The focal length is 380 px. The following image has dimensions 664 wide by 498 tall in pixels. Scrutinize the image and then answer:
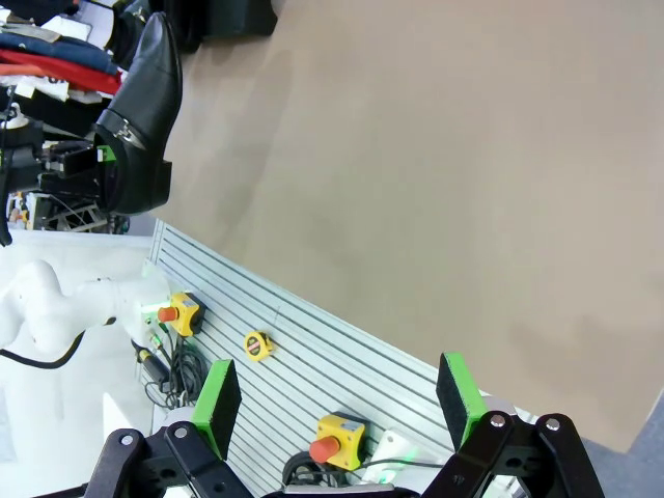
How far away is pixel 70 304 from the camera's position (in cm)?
70.1

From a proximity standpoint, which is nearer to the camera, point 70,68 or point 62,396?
point 70,68

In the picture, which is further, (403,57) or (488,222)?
(403,57)

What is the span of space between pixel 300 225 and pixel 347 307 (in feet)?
0.431

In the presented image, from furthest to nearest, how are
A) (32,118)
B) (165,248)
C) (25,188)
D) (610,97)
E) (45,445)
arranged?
(45,445), (32,118), (165,248), (25,188), (610,97)

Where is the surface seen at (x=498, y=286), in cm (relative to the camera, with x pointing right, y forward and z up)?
(17.5, 36.6, -3.1)

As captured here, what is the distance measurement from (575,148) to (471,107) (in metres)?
0.125

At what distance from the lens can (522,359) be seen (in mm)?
348

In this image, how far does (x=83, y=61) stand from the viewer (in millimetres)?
1312

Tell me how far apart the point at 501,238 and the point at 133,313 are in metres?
0.839

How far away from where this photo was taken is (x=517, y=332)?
353 millimetres

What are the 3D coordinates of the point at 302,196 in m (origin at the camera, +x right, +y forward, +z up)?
(-0.038, 0.516, 0.083)

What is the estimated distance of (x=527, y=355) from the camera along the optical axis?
13.61 inches

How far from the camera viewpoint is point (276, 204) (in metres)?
0.543

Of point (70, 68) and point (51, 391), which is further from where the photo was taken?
point (51, 391)

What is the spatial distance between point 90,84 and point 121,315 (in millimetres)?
1282

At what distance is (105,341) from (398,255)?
82.20 inches

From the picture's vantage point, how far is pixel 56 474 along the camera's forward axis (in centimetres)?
166.5

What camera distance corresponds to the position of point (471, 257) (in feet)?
1.258

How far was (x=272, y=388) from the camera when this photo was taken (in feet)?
2.414

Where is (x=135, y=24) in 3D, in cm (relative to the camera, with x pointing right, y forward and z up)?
(-38.9, 58.1, 46.4)

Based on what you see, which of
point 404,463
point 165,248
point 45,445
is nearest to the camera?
point 404,463

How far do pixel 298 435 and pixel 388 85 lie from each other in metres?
0.642
